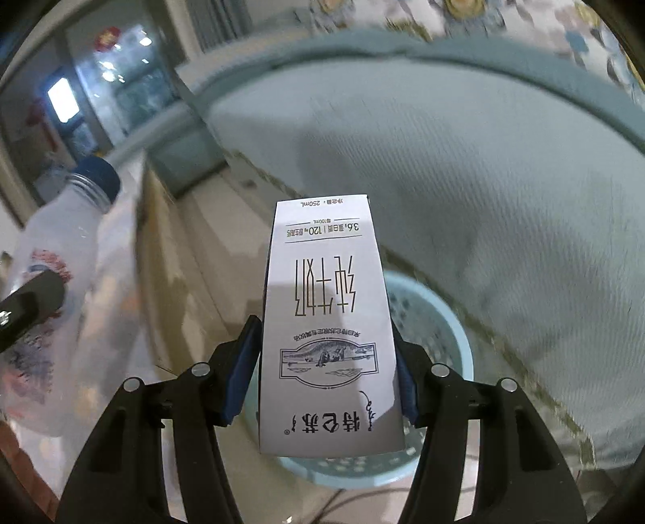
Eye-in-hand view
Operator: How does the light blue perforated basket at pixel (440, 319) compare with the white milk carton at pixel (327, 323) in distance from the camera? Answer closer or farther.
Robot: farther
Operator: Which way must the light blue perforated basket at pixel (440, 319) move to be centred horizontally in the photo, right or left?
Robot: left
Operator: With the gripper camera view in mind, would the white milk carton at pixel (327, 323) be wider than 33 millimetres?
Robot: Yes.
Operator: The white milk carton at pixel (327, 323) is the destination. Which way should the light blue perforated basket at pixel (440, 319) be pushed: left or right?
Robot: left
